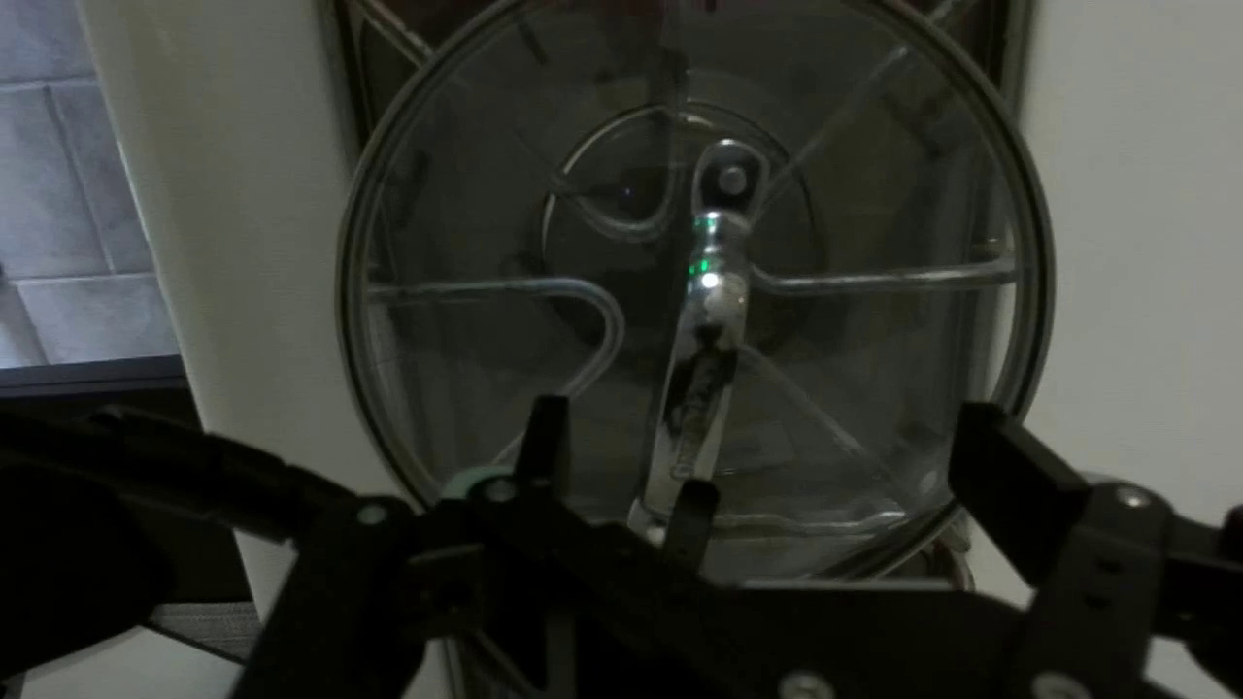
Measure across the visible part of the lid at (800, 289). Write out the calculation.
Real size: about 20.5 cm
Edge pixels: (339, 289), (1051, 289)
Apparent size = 1051 - 339 = 712 px
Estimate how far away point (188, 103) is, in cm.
22.9
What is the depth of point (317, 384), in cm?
26.5
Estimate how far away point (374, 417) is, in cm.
23.1
